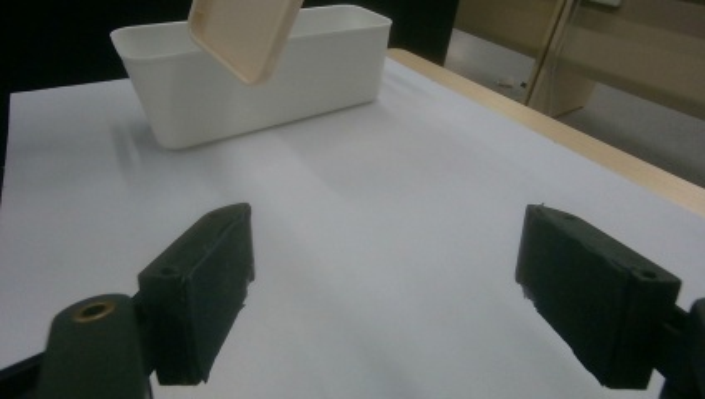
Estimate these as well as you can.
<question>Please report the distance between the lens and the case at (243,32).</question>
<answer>approx. 24.8 cm</answer>
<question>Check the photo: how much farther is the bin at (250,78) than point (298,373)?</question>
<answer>approx. 4.6 cm</answer>
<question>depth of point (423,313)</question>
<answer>approx. 22.9 cm</answer>
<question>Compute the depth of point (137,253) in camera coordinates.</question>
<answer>approx. 25.5 cm</answer>
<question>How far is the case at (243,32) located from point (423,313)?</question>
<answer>approx. 22.3 cm</answer>
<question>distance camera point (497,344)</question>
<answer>approx. 21.5 cm</answer>
